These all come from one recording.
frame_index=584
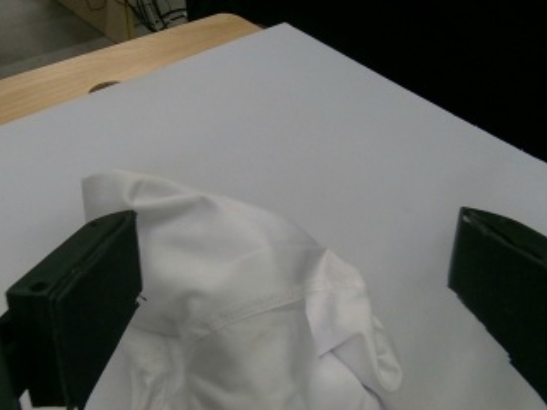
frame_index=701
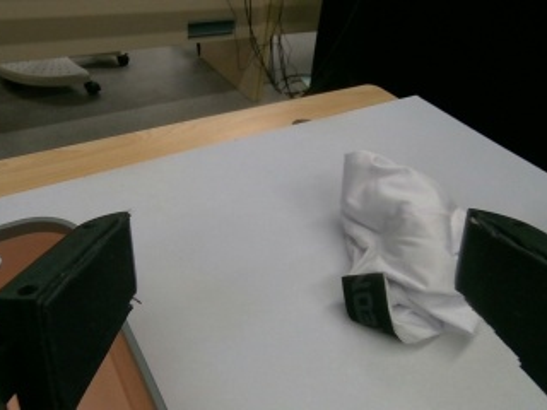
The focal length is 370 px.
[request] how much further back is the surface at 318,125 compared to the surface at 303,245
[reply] Approximately 18.8 cm.
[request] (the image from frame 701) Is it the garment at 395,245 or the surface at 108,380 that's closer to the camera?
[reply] The surface at 108,380.
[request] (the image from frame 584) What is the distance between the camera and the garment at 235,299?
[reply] Approximately 14.3 cm.
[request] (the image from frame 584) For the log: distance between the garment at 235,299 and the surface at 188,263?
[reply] Approximately 2.5 cm.
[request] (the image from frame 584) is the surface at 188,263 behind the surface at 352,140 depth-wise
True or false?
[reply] False.
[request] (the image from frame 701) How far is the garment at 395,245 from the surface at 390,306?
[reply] Approximately 5.4 cm.
